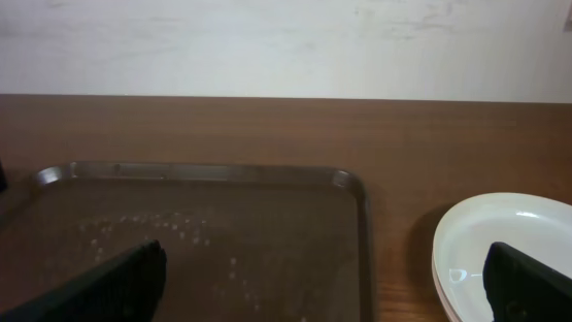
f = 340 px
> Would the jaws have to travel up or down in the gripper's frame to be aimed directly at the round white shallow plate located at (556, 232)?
In the gripper's frame, the vertical direction toward the round white shallow plate located at (556, 232) is down.
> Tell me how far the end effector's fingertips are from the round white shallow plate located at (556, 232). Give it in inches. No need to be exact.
The gap between the jaw tips and the round white shallow plate located at (556, 232) is about 12 in.
